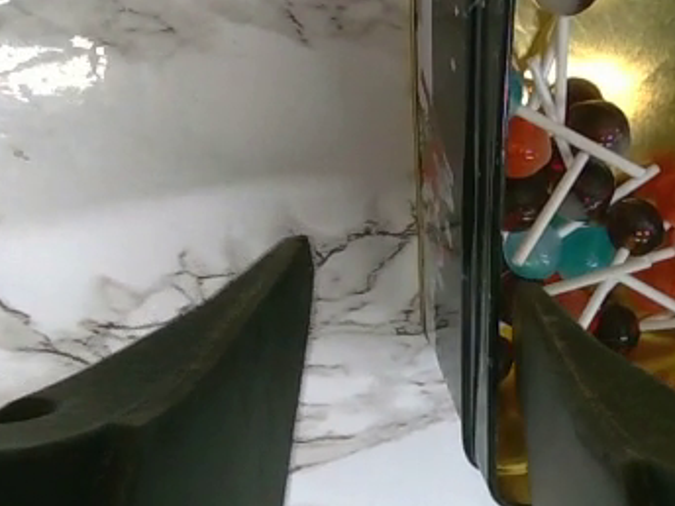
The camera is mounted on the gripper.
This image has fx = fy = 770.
### Does the extended centerline of the gripper come within 40 millimetres of the tin @ column 454, row 20? (yes/no)
No.

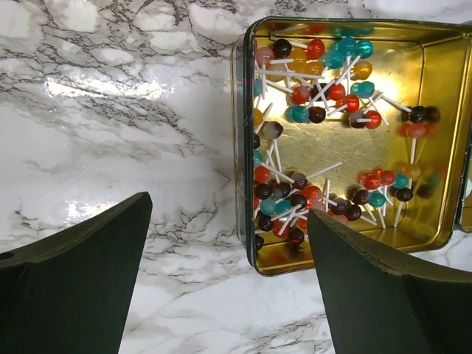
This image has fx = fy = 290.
### Does the extended centerline of the gripper come within 33 millimetres of the candies @ column 310, row 110? (yes/no)
No.

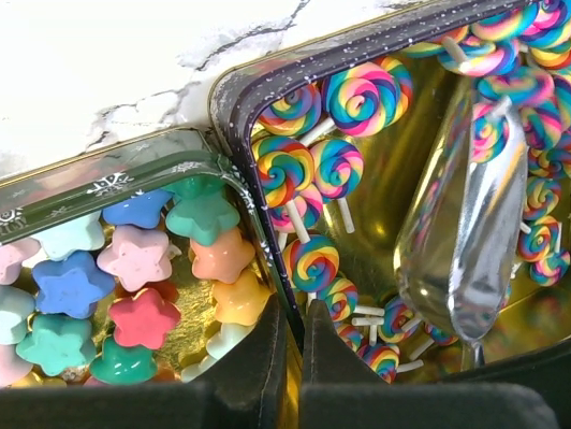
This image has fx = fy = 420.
### Does the extended centerline of the gripper come within 30 millimetres of the lollipop tin @ column 230, row 96? (yes/no)
No.

